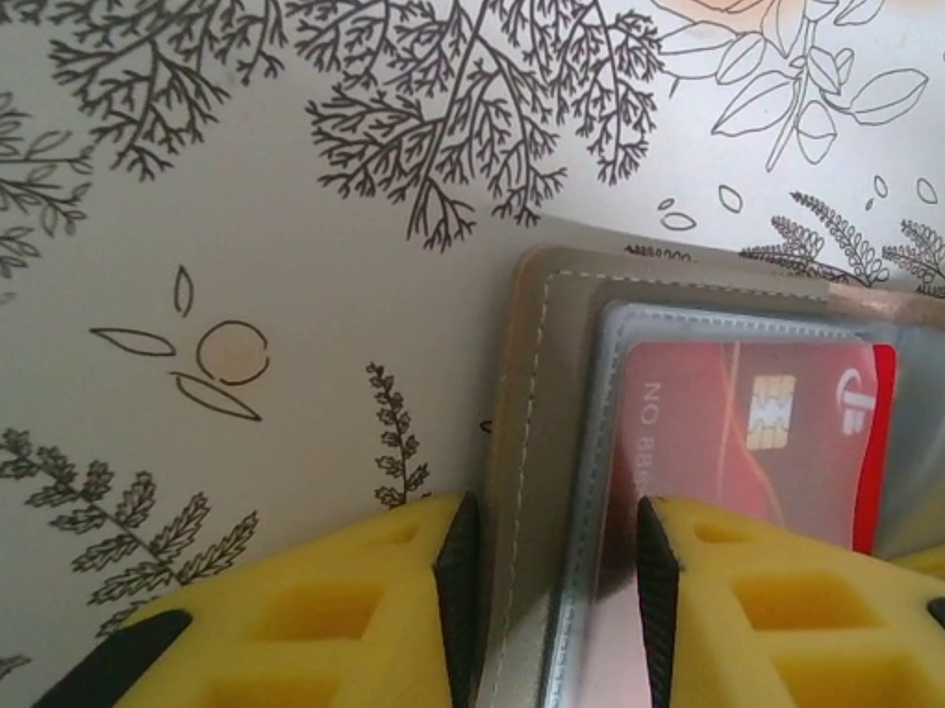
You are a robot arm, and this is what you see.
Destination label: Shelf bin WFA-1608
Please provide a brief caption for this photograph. Gripper over a card in a holder
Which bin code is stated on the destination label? WFA-1608
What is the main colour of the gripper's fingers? Yellow
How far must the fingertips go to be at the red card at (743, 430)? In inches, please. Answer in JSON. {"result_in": 1.2}
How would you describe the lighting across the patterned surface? The lighting is uneven, with the upper right brighter than the shaded area on the left.
